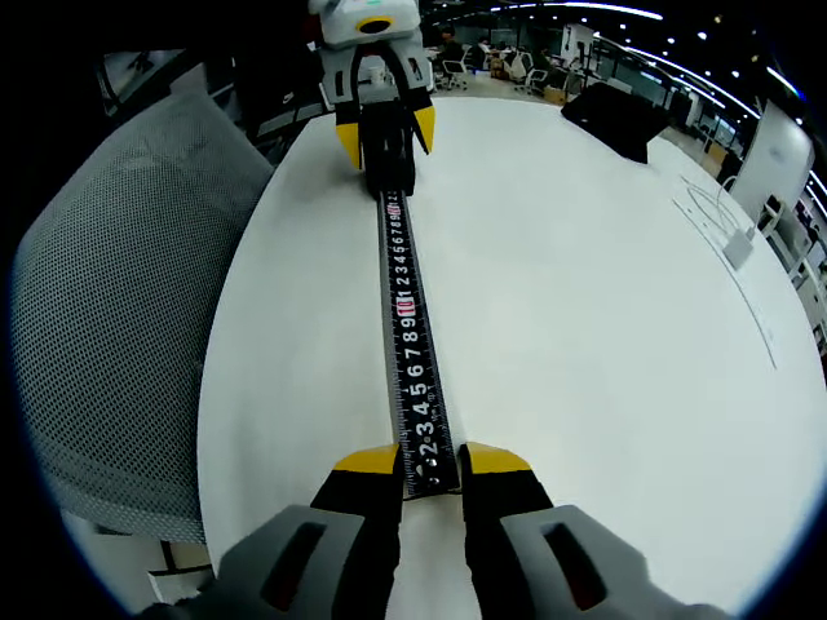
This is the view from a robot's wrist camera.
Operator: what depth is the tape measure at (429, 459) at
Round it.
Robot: 4 in
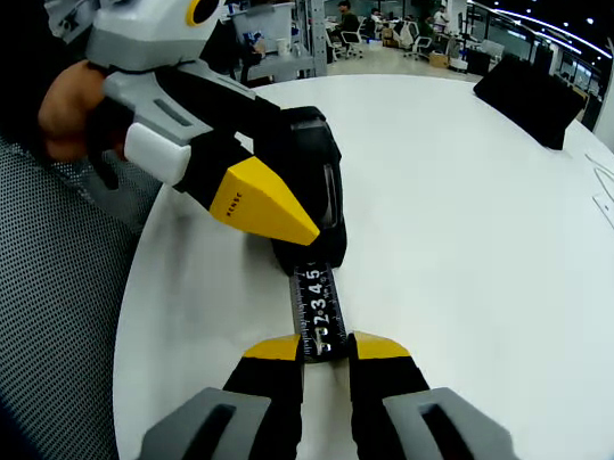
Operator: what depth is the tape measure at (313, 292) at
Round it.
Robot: 5 in
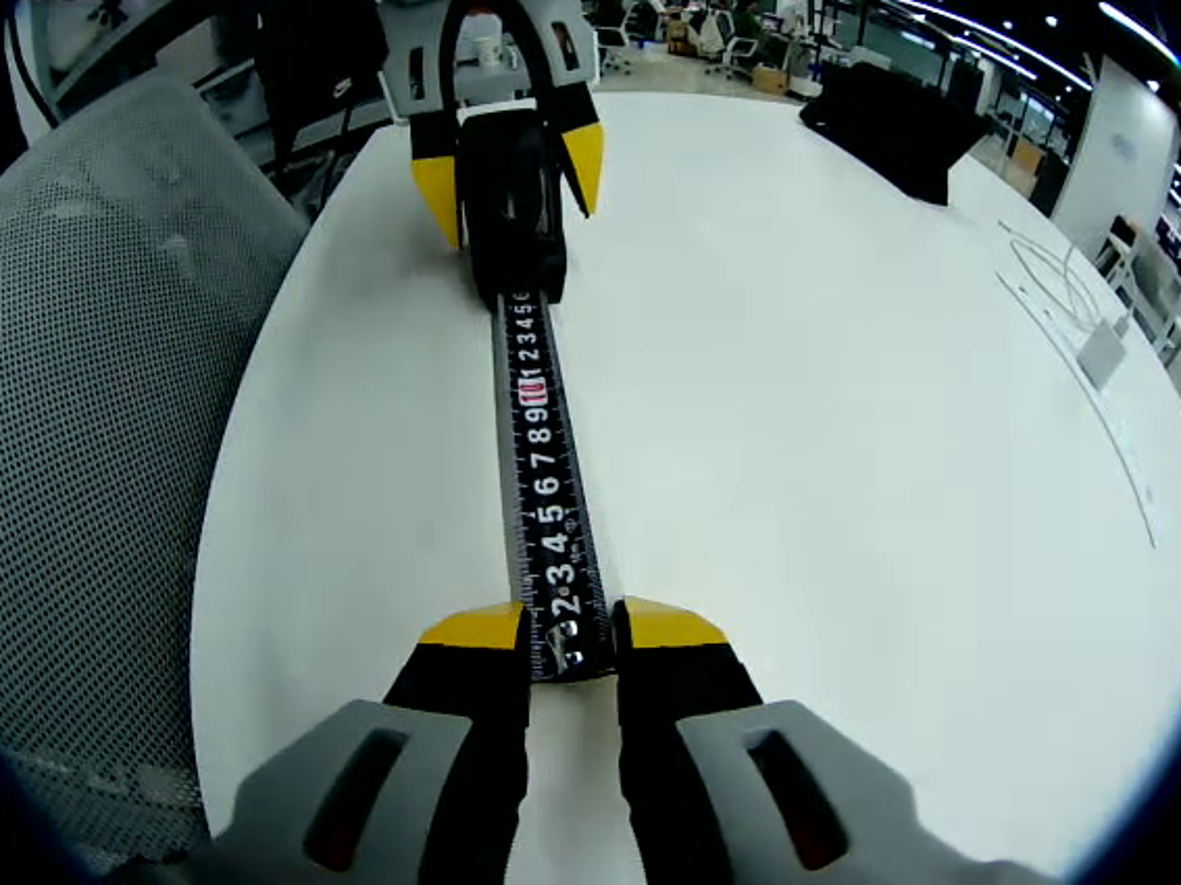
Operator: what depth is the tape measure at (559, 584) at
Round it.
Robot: 5 in
